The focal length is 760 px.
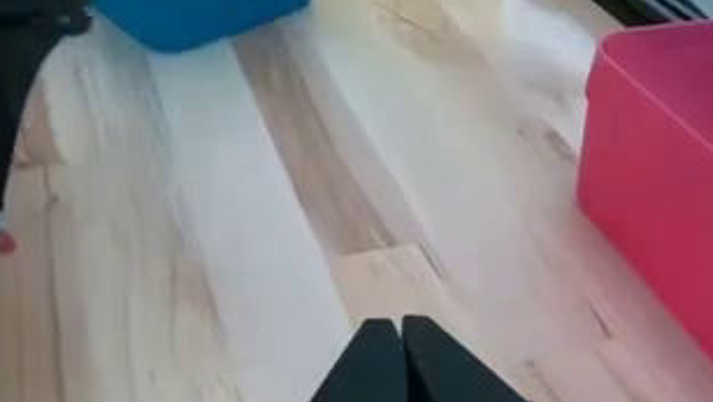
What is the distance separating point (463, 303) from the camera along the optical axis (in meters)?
0.28

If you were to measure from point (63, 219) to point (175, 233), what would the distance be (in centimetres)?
4.5

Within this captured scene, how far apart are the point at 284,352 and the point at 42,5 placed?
13.4 centimetres

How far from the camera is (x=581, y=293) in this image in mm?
286

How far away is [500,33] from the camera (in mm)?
441

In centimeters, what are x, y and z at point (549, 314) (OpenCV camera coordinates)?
(6.9, 4.1, 27.6)

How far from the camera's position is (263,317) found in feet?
0.86

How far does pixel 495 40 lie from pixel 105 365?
0.29 metres

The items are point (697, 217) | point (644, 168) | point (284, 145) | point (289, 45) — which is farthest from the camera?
point (289, 45)

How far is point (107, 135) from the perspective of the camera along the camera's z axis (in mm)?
338

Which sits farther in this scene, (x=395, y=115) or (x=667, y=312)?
(x=395, y=115)

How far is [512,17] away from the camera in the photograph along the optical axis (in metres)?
0.46

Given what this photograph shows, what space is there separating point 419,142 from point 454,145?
0.02 m

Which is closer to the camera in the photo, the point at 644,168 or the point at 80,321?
the point at 80,321

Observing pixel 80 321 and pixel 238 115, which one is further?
pixel 238 115

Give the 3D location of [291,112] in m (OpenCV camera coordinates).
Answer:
(-0.032, -0.042, 0.363)

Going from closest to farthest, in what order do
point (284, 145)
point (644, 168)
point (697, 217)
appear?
point (697, 217)
point (644, 168)
point (284, 145)

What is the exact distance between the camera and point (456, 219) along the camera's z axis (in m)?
0.31

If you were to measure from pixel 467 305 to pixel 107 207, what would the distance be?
0.15m

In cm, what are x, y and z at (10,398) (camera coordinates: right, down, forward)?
(-10.9, 6.2, 22.8)

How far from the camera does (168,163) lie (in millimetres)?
325

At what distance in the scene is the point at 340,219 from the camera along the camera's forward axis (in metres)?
0.31

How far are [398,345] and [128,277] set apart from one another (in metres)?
0.20
